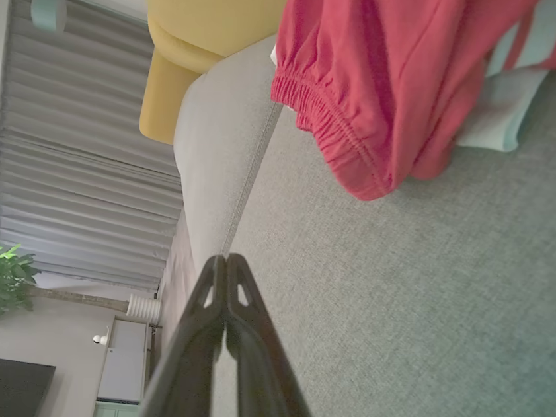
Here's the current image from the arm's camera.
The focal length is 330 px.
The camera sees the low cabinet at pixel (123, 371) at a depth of 233 centimeters.
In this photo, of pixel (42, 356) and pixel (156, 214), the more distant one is pixel (156, 214).
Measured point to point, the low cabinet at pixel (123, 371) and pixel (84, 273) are 180 centimeters apart.
